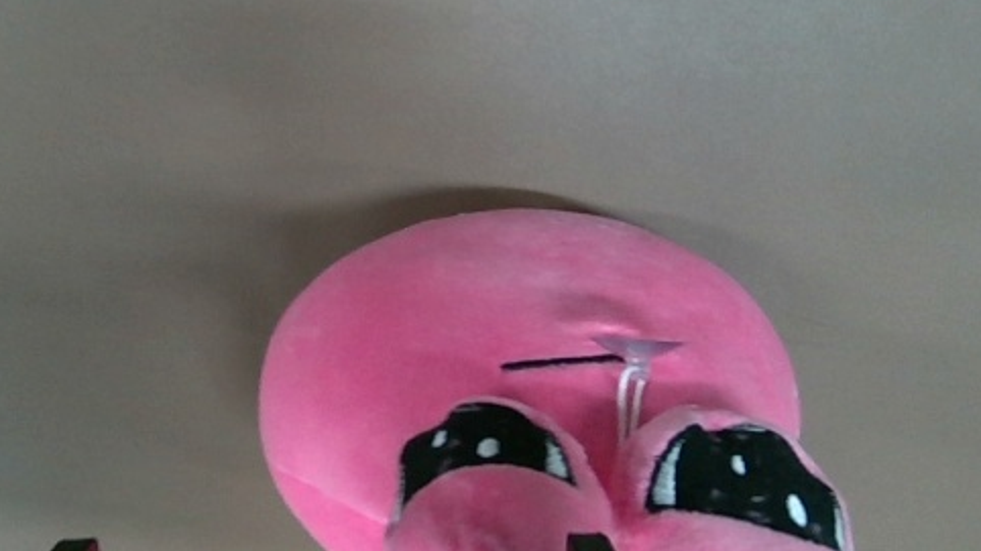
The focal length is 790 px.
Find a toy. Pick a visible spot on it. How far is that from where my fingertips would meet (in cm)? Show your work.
Where the fingertips would meet: at (335, 549), depth ≈ 16.4 cm
Toy: at (493, 383), depth ≈ 21.6 cm
Ahead = object depth − fingertip depth = 21.6 − 16.4 = 5.2 cm
Right of the fingertips ≈ 4.0 cm
Down from the fingertips ≈ -2.7 cm
Distance = √(ahead² + right² + down²) = √(5.2² + 4.0² + (-2.7)²) = 7.1 cm
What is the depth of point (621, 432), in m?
0.20
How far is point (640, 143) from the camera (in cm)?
30.9
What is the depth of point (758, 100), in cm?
30.1
